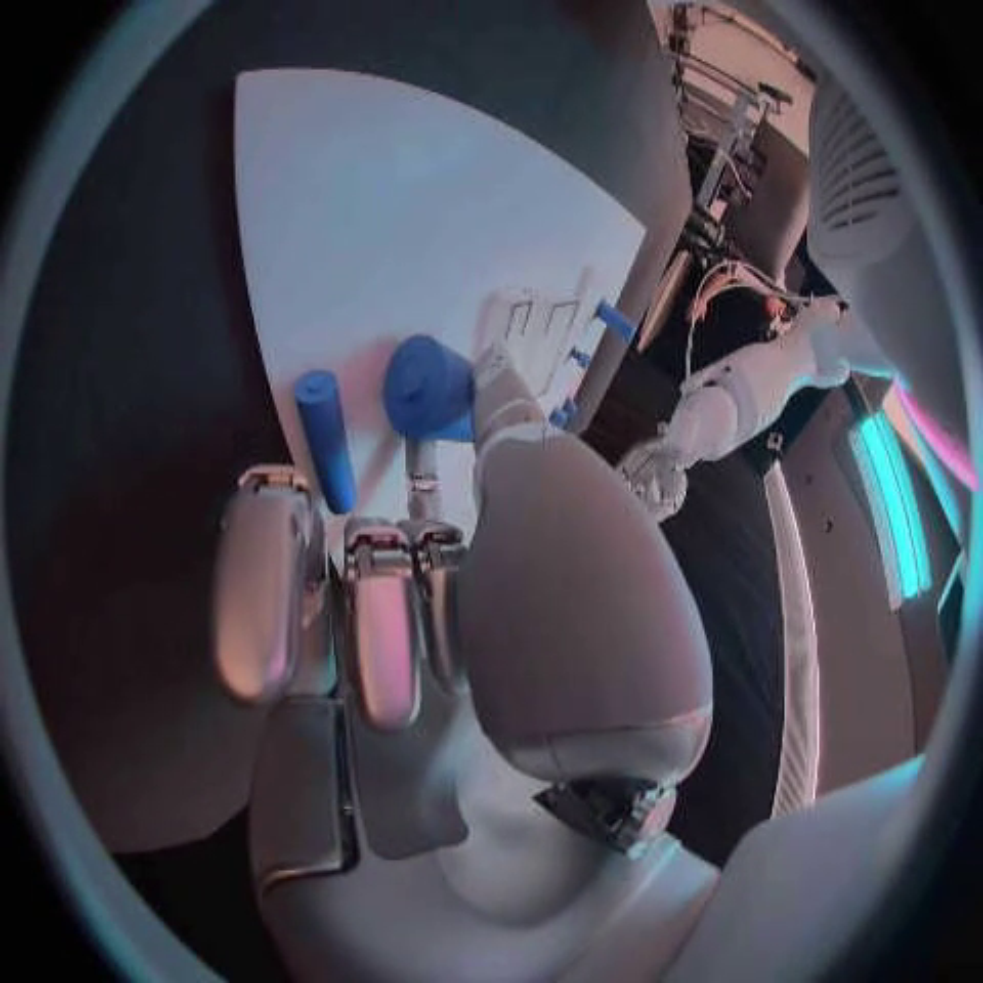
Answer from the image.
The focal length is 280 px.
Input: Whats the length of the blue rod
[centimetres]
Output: 4.7
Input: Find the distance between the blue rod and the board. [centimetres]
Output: 6.4
